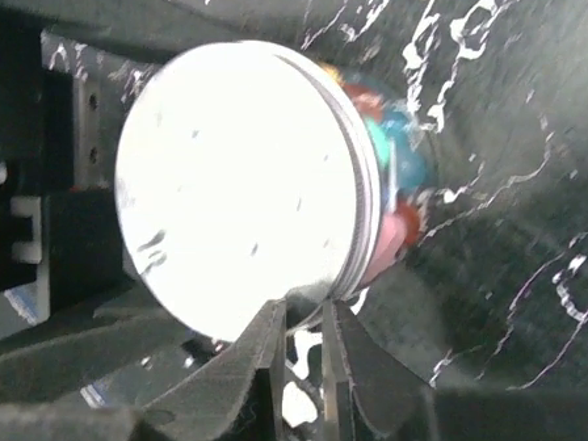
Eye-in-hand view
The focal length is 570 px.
Assess if the spot at (558, 108) is at a larger distance from the camera than the spot at (364, 315). Reply YES or NO.
NO
I'd like to know the distance between the spot at (124, 7) and the spot at (364, 315). Answer in m.
0.131 metres
What's the distance to the spot at (547, 281) from the camera position (m)?
0.176 metres
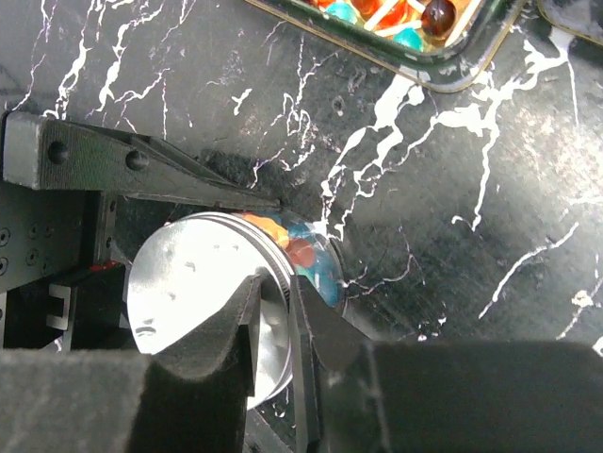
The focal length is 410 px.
Assess if the spot at (492, 335) is at a larger distance from the camera than the spot at (158, 112). Reply YES or NO.
NO
I'd like to know the distance between the spot at (425, 338) and the spot at (63, 221). Answer in m.
0.166 metres
What's the distance to the spot at (366, 399) from the camera position (m)?
0.039 metres
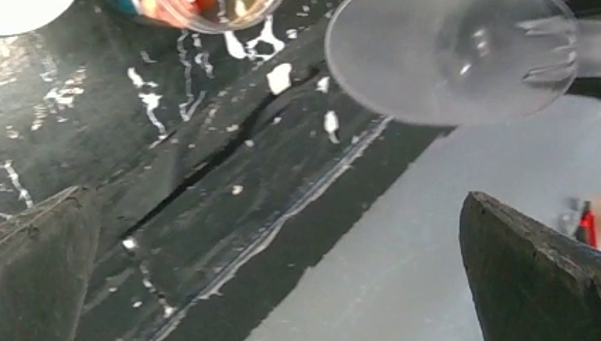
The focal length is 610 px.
Assess if the spot at (142, 26) is at a larger distance from the camera than the spot at (217, 187). Reply YES or NO.
NO
I'd like to know the distance between the spot at (135, 7) and the spot at (142, 26). Answer in m.
0.026 metres
What's the distance to the spot at (113, 84) from the camera position (m)?
0.311 metres
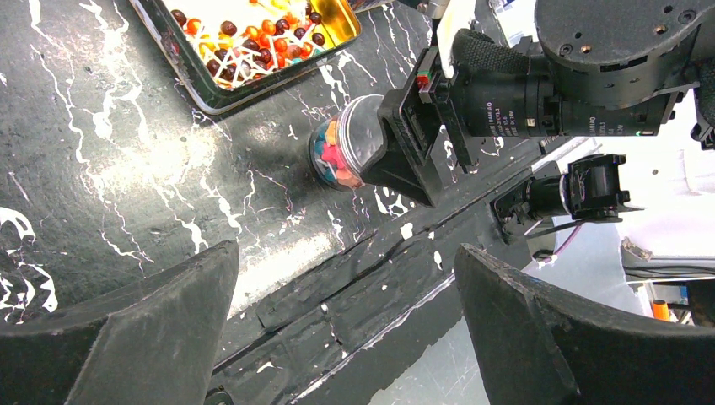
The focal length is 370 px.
Assess if the spot at (561, 331) is at a larger distance from the camera than the spot at (633, 263). Reply YES or NO.
NO
I'd like to know the distance between the spot at (640, 102) and the spot at (303, 260). Answer in m.
0.283 metres
What's the distance to the spot at (303, 260) from the camera position (m)?
0.359 metres
